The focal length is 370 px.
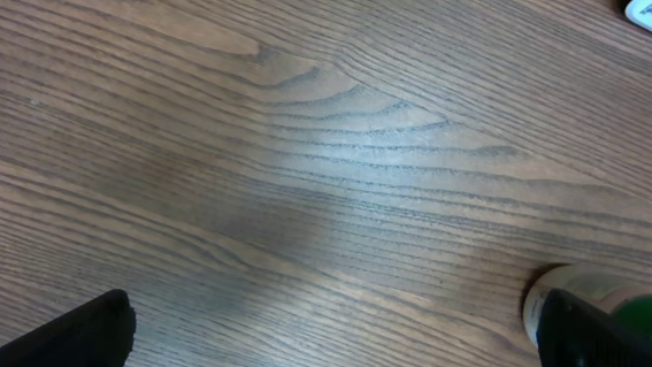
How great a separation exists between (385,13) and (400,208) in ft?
0.420

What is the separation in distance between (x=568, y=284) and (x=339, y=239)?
0.499ft

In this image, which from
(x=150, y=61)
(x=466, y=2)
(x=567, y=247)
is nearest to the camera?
(x=150, y=61)

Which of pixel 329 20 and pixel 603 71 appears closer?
pixel 329 20

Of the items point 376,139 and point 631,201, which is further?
point 631,201

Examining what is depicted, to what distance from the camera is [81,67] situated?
0.721ft

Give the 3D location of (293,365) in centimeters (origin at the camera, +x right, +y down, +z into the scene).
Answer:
(-2.2, 12.2, 25.0)

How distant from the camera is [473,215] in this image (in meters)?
0.258

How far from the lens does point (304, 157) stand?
241 millimetres

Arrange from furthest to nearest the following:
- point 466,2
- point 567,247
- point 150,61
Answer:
point 567,247
point 466,2
point 150,61

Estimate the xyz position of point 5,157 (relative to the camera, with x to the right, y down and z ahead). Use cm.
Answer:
(-19.4, -1.6, 21.8)

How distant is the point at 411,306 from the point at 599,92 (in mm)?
200

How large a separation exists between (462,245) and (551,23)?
163 millimetres

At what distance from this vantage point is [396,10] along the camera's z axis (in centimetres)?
24.2

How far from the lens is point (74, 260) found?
0.227m

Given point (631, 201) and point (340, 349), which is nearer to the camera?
point (340, 349)

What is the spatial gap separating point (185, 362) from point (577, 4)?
0.358 m

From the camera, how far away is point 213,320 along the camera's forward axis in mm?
241

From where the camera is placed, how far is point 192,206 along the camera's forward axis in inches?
9.21

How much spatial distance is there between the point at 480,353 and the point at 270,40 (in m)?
0.257

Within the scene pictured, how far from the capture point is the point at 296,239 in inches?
9.60

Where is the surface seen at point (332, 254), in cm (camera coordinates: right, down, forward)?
(0.4, 4.7, 24.8)

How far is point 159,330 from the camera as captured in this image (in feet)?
0.777
